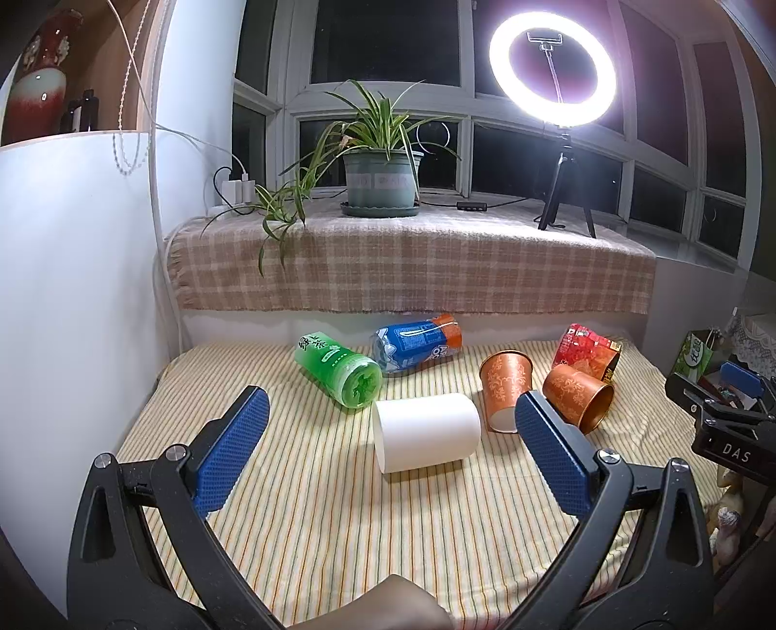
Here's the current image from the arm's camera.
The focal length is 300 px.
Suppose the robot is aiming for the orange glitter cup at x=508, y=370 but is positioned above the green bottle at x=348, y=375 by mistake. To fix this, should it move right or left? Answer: right
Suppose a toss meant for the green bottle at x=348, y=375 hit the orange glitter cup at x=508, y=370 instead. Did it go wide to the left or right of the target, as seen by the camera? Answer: right
